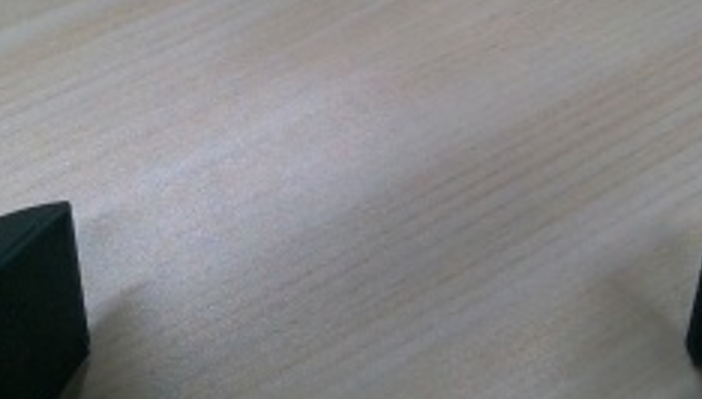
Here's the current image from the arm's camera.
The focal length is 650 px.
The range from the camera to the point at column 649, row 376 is 11 cm.
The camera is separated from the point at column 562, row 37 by 15 cm.
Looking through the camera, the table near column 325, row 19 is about 15 cm away.
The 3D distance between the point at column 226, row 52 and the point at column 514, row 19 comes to 7 cm.
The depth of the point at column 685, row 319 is 12 cm.
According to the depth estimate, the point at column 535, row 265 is 12 cm from the camera.
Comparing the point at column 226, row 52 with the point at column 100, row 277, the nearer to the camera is the point at column 100, row 277.
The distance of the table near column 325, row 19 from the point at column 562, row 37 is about 5 cm.
